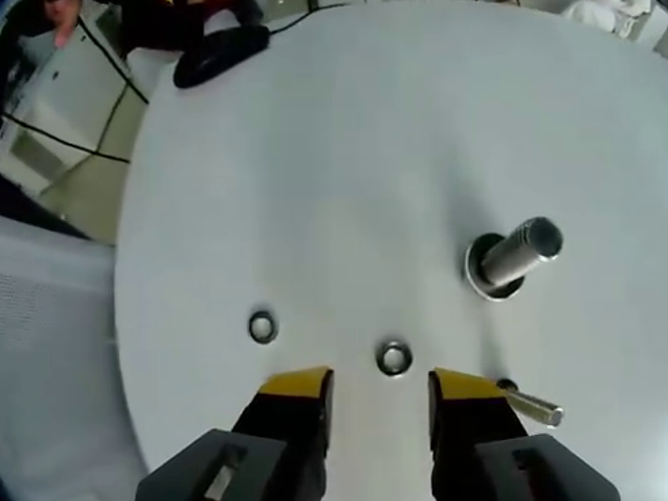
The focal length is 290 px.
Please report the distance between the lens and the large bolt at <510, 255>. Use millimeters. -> 100 millimeters
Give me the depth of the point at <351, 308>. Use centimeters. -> 15 centimeters
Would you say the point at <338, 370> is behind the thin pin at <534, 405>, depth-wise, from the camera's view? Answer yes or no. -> Yes
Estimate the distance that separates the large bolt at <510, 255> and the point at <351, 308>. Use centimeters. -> 9 centimeters
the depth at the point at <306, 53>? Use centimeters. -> 22 centimeters
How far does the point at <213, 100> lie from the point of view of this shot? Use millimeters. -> 221 millimeters
